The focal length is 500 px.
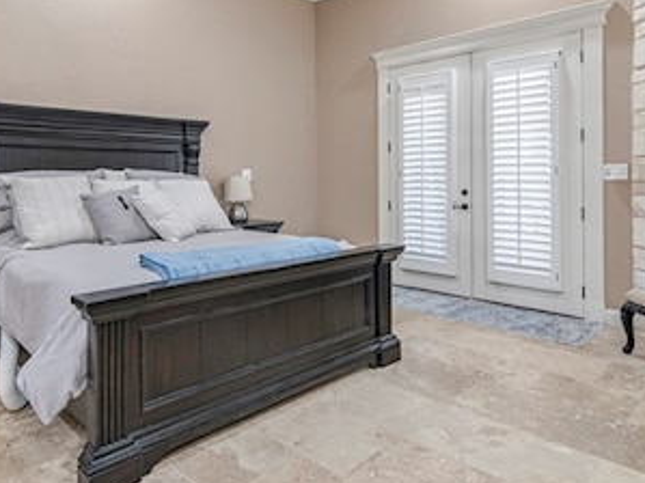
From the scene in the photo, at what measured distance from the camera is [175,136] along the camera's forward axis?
167 inches

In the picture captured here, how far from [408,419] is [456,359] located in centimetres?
93

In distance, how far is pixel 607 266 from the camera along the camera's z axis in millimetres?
4178

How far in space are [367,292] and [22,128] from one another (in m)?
2.63

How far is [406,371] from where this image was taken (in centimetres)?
310

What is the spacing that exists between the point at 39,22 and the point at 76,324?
8.79 ft

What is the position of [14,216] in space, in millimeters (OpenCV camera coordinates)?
(-1933, -156, 2855)

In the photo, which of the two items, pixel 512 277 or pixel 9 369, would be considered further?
pixel 512 277

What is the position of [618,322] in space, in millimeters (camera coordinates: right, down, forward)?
(2090, 553, 4131)

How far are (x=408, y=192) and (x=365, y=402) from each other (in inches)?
113

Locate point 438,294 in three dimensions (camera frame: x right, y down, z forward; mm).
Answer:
(1038, 467, 5087)

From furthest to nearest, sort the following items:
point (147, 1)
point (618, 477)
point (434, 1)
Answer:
1. point (434, 1)
2. point (147, 1)
3. point (618, 477)

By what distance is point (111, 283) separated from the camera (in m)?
1.98

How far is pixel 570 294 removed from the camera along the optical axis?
435cm

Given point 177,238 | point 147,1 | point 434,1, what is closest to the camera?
point 177,238

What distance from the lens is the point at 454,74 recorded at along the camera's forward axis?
472 cm

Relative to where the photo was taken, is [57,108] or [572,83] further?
[572,83]

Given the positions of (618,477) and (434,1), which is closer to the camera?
(618,477)

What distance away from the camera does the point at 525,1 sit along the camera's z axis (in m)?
4.26

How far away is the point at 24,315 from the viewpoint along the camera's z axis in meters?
2.12

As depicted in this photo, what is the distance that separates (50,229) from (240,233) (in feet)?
4.23

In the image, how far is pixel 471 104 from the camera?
4.71 m

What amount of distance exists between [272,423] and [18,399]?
4.03ft
